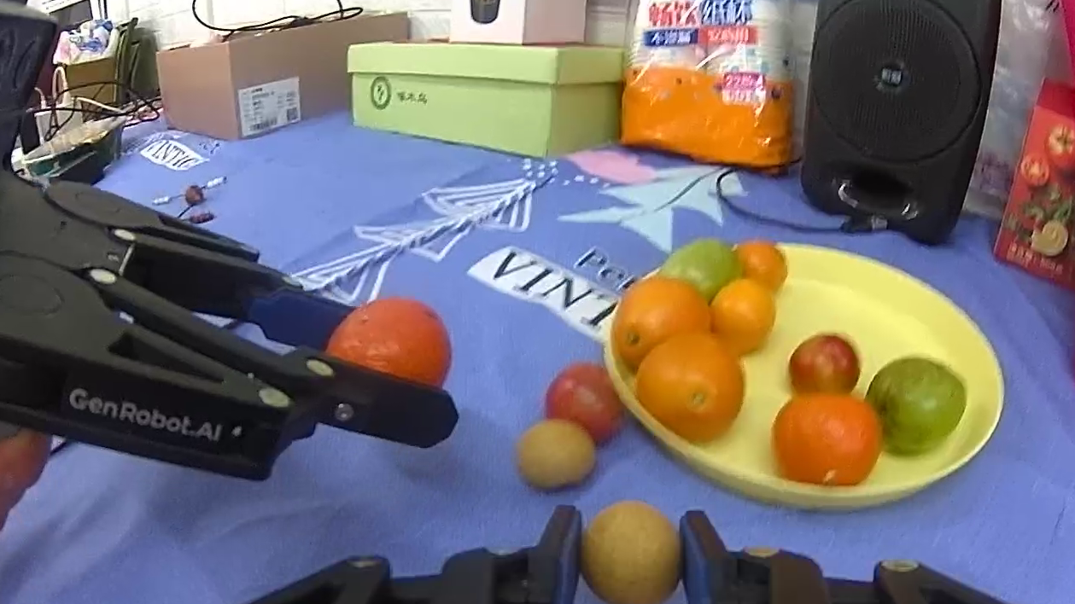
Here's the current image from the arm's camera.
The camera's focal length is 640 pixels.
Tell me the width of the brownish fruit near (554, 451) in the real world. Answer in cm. around 2.8cm
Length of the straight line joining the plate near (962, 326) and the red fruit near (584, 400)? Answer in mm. around 196mm
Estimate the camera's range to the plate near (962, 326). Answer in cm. around 28.9cm
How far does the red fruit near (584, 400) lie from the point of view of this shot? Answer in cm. around 23.7cm
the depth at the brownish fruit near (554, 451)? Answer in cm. around 21.8cm
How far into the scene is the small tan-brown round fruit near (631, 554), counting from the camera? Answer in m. around 0.125m
